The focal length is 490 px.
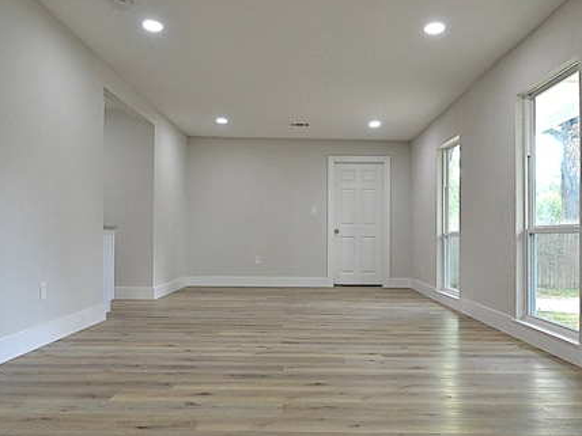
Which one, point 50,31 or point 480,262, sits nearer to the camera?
point 50,31

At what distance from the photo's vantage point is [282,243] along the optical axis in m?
7.72

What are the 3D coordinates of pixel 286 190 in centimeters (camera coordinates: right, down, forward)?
(-6, -43, 773)

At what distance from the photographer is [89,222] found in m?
4.17

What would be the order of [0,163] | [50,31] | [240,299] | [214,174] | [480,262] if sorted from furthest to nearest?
[214,174]
[240,299]
[480,262]
[50,31]
[0,163]

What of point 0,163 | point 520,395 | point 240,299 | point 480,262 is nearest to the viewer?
point 520,395

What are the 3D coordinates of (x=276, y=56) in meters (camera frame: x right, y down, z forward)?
(-0.11, -1.38, 4.21)

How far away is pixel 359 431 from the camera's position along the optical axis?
1831 mm

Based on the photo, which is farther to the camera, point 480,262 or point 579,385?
point 480,262

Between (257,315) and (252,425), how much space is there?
287cm

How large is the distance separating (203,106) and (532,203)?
12.7 ft

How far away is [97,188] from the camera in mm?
4308

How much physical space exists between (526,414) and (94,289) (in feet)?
11.8

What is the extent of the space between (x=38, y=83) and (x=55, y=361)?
186cm

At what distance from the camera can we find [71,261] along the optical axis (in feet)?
12.7

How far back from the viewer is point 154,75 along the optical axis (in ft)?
15.8

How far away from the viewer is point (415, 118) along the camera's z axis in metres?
6.25

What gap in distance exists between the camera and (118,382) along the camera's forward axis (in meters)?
2.54

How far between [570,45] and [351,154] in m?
4.78

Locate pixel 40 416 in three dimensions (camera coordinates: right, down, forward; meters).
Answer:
(-1.03, 0.82, 2.05)

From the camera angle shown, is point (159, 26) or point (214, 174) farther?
point (214, 174)

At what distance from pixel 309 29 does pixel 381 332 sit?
7.93 ft

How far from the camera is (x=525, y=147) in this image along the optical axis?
373cm
